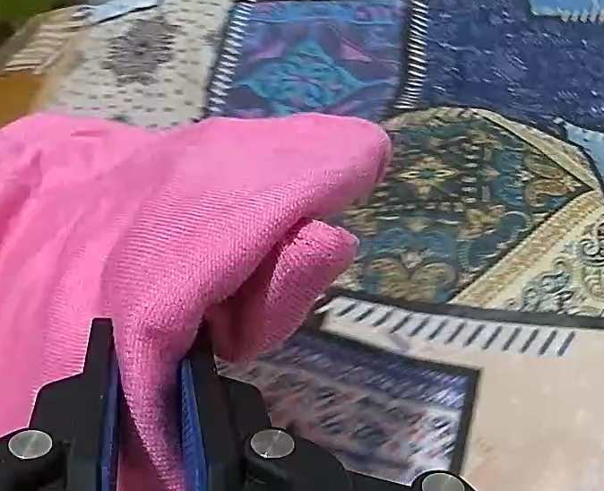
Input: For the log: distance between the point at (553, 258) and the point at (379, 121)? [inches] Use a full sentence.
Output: The estimated distance from the point at (379, 121) to the point at (553, 258) is 7.6 inches.
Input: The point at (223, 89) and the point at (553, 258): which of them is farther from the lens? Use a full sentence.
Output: In terms of distance to the camera, between the point at (223, 89) and the point at (553, 258) the larger belongs to the point at (223, 89).
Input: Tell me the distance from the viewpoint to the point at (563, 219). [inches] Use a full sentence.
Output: The point at (563, 219) appears at a camera distance of 11.6 inches.
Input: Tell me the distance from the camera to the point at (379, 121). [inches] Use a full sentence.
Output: From where the picture was taken, the point at (379, 121) is about 16.8 inches away.
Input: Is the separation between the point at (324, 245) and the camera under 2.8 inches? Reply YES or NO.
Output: NO
